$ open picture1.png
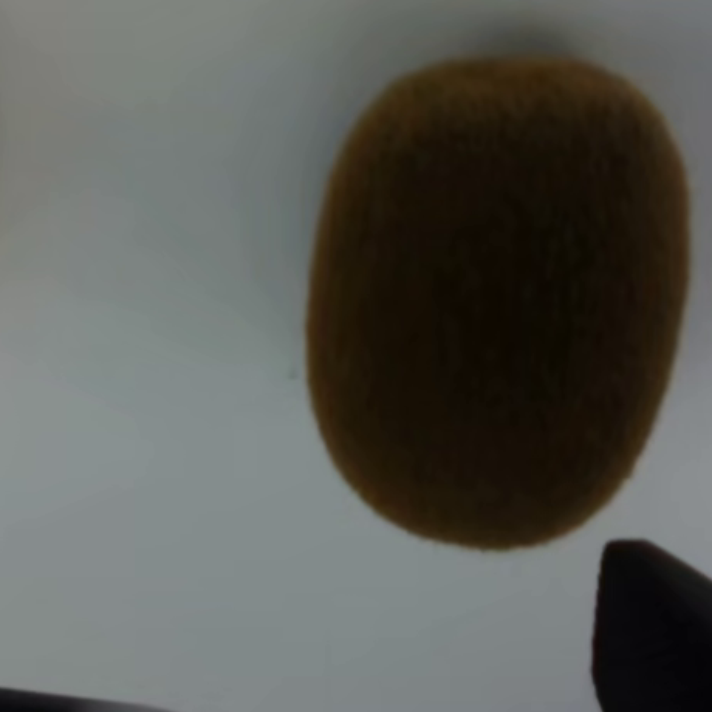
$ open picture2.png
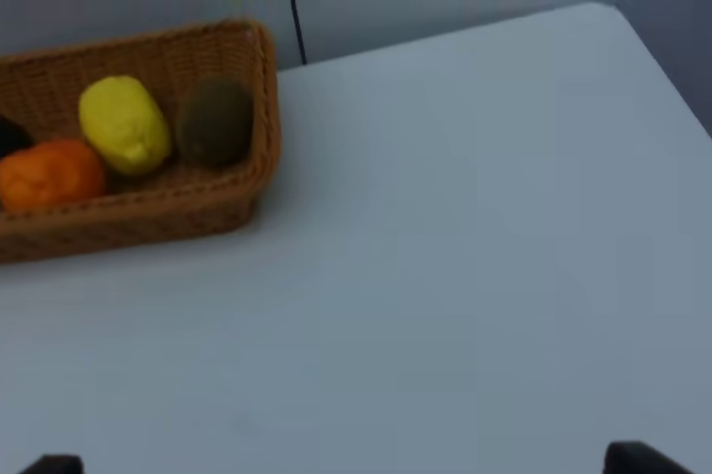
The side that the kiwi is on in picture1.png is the right.
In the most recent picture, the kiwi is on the left.
